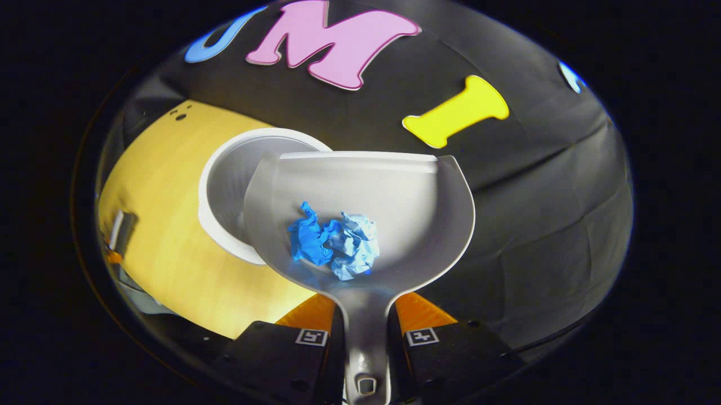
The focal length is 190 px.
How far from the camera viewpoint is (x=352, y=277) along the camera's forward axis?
0.140 meters

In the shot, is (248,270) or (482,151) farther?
(482,151)

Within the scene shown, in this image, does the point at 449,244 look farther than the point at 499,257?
No

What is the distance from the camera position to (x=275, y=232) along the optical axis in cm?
15.4

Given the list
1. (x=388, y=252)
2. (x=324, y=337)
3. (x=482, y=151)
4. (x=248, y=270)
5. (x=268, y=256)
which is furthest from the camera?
(x=482, y=151)

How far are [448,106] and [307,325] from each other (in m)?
0.439

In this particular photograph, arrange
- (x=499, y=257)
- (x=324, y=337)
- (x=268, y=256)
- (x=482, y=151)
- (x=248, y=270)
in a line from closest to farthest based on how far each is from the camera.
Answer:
(x=324, y=337)
(x=268, y=256)
(x=248, y=270)
(x=482, y=151)
(x=499, y=257)

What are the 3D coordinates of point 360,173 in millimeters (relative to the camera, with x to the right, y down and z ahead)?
(-1, -38, 175)

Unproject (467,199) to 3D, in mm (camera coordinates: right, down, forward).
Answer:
(97, -8, 146)

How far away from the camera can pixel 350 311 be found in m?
0.098

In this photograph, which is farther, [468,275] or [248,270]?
[468,275]

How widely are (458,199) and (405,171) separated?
0.061 metres

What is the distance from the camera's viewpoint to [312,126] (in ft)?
1.368

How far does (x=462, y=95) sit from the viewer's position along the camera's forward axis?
0.836 ft

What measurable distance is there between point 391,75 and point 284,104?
0.872 feet

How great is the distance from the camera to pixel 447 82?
0.788ft

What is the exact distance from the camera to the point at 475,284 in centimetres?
58.6

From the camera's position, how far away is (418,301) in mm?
102

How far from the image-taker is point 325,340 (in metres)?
0.061

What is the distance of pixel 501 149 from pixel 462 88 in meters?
0.218

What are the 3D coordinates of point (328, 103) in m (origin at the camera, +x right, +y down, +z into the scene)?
(-0.076, -0.268, 0.343)

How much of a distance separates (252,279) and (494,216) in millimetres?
704

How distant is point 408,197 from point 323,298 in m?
0.127
